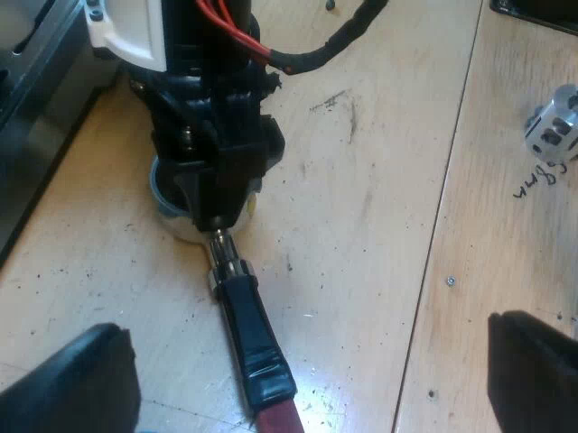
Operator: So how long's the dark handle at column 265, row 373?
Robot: 7.1cm
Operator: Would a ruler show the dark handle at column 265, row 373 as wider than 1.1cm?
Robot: yes
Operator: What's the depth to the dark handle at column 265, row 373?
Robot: 28.4cm
